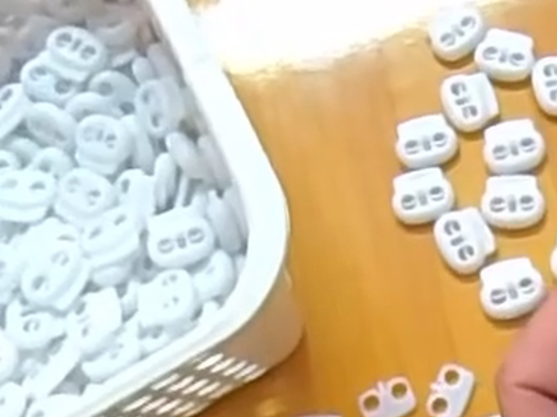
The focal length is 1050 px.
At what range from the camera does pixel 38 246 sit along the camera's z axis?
1.200ft

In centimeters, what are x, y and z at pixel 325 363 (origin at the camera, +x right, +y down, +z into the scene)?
(1.8, 5.5, 38.1)

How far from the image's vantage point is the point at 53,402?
0.35 metres

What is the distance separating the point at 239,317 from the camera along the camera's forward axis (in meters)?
0.26

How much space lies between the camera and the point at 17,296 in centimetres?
36.1

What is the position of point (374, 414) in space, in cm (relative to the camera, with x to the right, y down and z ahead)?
(3.2, 6.9, 35.4)

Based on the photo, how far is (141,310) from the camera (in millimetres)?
356

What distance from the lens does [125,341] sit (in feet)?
1.15

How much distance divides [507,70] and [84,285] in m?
0.17

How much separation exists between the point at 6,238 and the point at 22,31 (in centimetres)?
7.9

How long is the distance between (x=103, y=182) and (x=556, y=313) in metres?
0.16

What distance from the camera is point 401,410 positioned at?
35.2 centimetres

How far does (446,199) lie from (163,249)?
0.323 ft

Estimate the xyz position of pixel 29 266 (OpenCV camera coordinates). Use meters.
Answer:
(-0.080, 0.018, 0.361)

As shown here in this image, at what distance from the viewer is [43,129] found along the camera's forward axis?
1.265ft

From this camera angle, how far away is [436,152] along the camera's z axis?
1.222 ft
